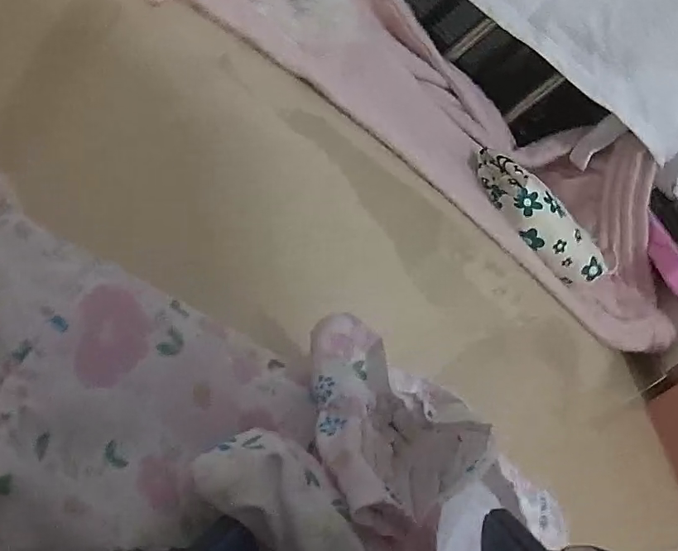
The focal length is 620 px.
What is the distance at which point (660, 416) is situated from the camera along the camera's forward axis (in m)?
0.642

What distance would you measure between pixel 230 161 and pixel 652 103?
2.061ft

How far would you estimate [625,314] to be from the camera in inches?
28.16

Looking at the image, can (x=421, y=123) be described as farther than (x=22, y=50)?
Yes

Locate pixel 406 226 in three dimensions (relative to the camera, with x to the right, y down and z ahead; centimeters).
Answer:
(4.6, -3.4, 42.5)

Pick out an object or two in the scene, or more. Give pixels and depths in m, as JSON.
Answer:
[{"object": "beige table", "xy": [208, 110], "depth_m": 0.325}]

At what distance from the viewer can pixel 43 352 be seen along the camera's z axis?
0.437 feet

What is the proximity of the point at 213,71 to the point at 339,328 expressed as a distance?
240mm

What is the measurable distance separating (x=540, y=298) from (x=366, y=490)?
472mm

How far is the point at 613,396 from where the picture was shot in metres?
0.563

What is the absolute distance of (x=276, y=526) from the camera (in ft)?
0.428

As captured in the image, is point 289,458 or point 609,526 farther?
point 609,526

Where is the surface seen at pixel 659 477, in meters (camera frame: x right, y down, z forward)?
(0.323, 0.194, 0.537)

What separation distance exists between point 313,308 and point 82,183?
11.4cm

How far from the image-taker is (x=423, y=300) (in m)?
0.363

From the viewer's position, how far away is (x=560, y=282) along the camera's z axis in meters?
0.625

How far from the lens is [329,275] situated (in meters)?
0.302

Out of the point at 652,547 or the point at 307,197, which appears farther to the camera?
the point at 652,547
